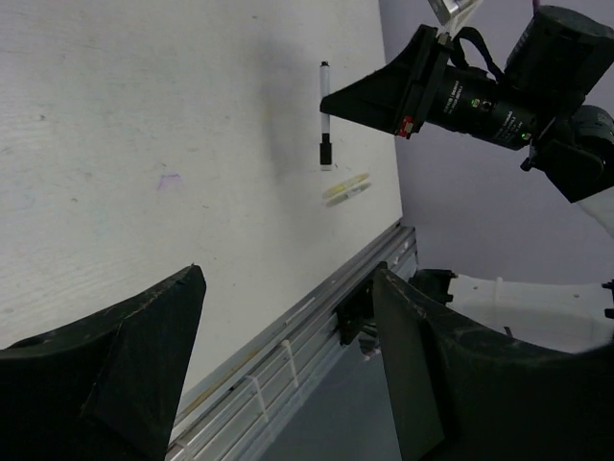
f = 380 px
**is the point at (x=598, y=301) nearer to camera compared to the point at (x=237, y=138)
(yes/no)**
No

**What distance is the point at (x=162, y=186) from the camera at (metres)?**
0.318

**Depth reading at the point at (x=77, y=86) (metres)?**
0.259

